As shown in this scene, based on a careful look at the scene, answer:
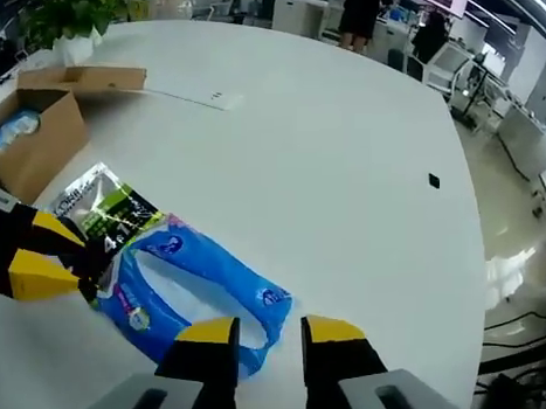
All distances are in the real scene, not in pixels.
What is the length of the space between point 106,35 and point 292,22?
91.74 inches

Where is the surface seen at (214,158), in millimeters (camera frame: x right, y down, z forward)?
(-71, -57, 292)

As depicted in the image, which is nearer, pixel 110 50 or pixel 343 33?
pixel 110 50

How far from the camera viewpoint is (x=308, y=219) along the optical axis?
254 millimetres

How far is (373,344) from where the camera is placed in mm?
179

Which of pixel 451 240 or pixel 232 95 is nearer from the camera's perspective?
pixel 451 240

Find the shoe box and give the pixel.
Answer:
(32,139)

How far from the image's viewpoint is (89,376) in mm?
125

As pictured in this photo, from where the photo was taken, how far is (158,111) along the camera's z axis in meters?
0.35

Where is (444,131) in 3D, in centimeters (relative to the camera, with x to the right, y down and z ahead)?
(39.8, -17.1, 45.2)

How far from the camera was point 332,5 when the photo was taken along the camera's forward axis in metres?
2.05

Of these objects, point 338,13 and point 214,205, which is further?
point 338,13

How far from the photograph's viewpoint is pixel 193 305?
132 millimetres

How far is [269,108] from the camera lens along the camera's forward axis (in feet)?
1.24

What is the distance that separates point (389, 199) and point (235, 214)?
0.19 m

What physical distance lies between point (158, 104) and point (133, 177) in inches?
6.75

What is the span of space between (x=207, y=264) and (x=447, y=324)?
249 millimetres

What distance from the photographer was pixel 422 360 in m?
0.17
